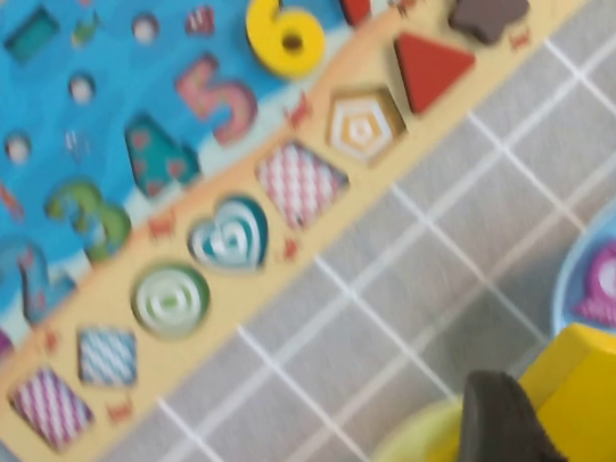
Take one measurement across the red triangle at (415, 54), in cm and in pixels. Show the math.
Actual size ≈ 3.3 cm
Endpoints: (398, 36), (447, 88)
Size in pixels = sqrt((447 - 398)^2 + (88 - 36)^2) = 71 px
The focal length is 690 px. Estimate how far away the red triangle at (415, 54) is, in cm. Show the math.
Distance = focal length * actual size / size in pixels = 690 * 3.3 / 71 = 32.1 cm
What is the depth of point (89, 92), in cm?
32.6
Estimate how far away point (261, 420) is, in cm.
32.3
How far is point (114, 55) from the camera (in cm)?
32.6
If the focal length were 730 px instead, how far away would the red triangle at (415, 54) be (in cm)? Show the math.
Distance = focal length * actual size / size in pixels = 730 * 3.3 / 71 = 33.9 cm
